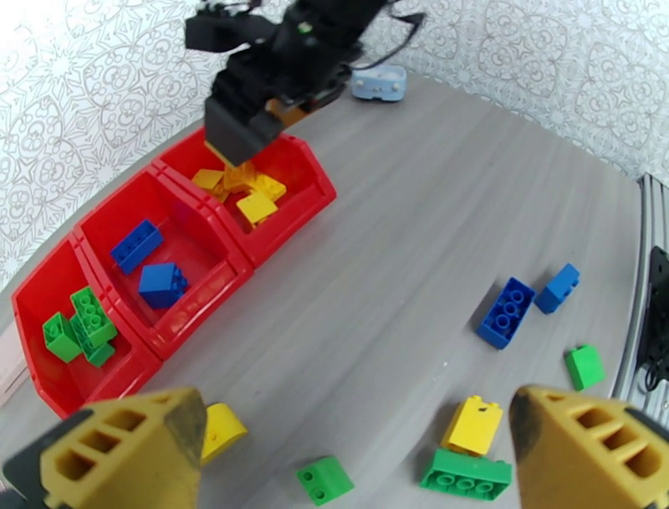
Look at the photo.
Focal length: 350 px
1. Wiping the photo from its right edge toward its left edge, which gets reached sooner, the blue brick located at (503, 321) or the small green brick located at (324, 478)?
The blue brick.
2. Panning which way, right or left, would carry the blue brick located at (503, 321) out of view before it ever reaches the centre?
Left.
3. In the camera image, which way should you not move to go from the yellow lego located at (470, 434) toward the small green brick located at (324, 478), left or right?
Right.
